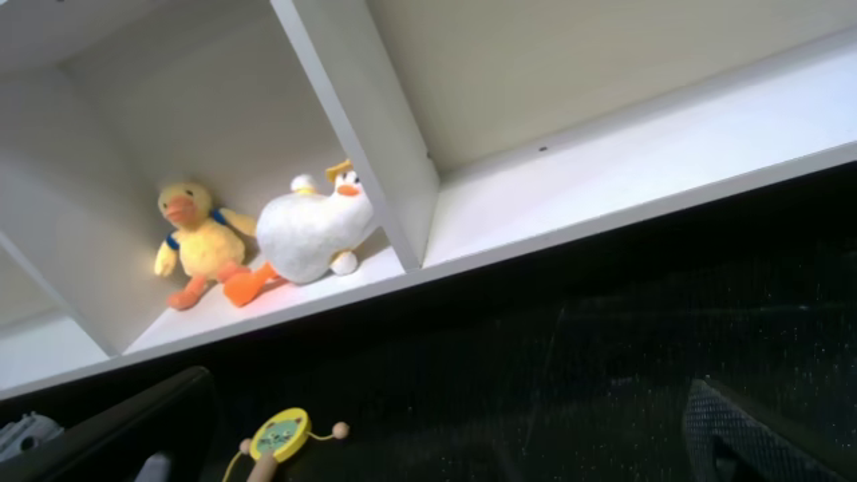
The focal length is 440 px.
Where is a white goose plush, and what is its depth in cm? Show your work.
Position in the image: (314, 226)
Endpoints: (281, 196), (308, 281)
Span in pixels = sqrt((308 - 281)^2 + (281 - 196)^2) = 89 px
Actual span: about 7.4 cm
Depth = focal length * actual span / span in pixels = 440 * 7.4 / 89 = 36.6 cm
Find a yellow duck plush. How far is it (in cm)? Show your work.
Position in the image: (204, 243)
Endpoints: (202, 296), (208, 192)
Span in pixels = sqrt((208 - 202)^2 + (296 - 192)^2) = 104 px
Actual span: about 11.0 cm
Depth = focal length * actual span / span in pixels = 440 * 11.0 / 104 = 46.5 cm
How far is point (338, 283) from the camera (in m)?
0.35
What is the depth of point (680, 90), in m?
0.42
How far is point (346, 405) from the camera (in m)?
0.37
